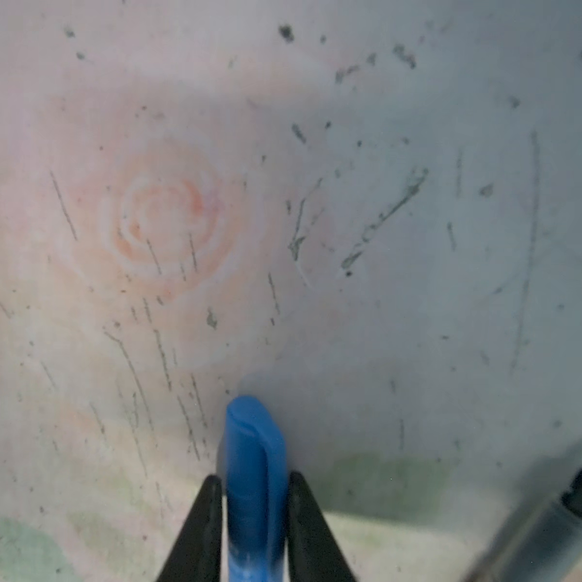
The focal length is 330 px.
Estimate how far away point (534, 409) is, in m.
0.081
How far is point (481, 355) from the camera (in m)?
0.081
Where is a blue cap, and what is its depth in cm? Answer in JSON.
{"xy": [255, 443], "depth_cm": 8.6}
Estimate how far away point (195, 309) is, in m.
0.091
